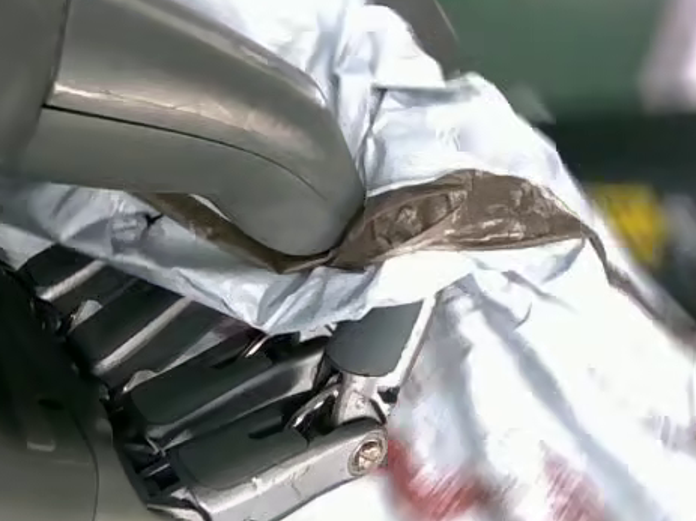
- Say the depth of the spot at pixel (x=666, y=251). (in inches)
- Around 8.4 in.
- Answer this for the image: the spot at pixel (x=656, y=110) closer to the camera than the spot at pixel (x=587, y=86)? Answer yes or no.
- Yes.
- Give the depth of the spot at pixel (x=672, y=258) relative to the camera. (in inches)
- Around 8.3 in.
